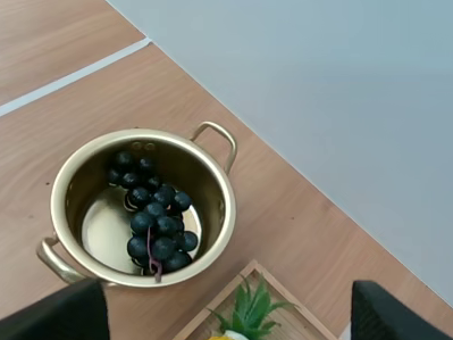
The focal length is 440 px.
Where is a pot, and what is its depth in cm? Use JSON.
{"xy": [90, 217], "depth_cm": 44.6}
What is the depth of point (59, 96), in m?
0.523
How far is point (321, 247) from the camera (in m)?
0.526
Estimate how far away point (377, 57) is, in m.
0.416
